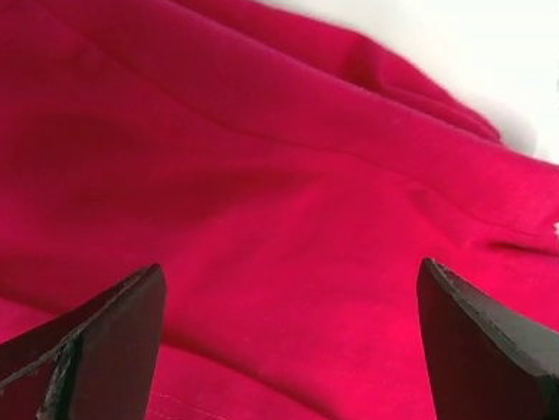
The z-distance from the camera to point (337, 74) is 19.3 cm.
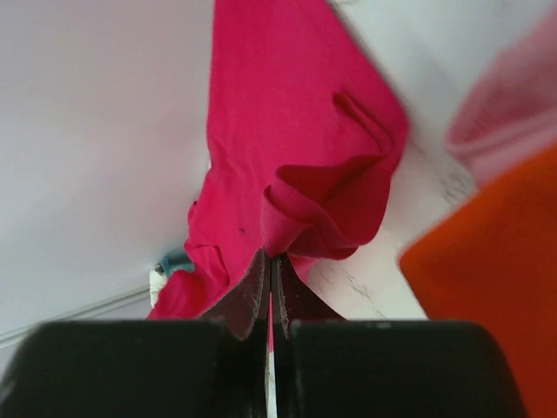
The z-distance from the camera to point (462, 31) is 11.7 cm.
